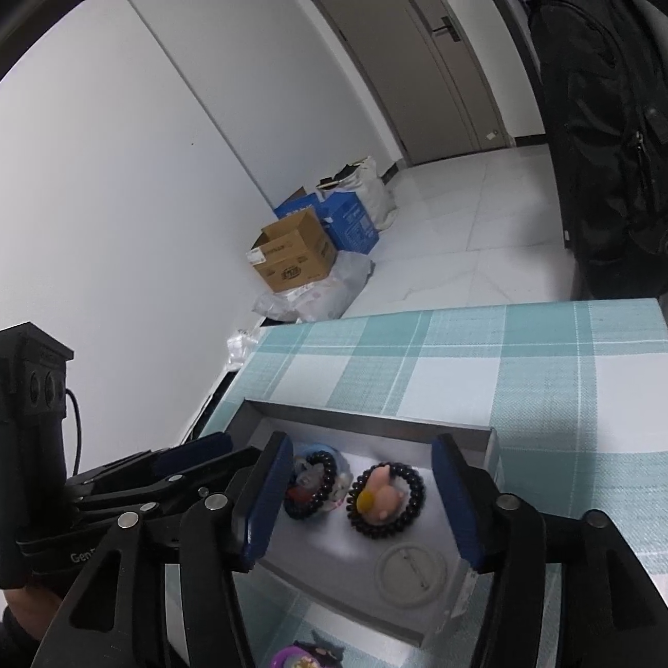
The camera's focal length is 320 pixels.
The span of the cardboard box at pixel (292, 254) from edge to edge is 29.9 cm.
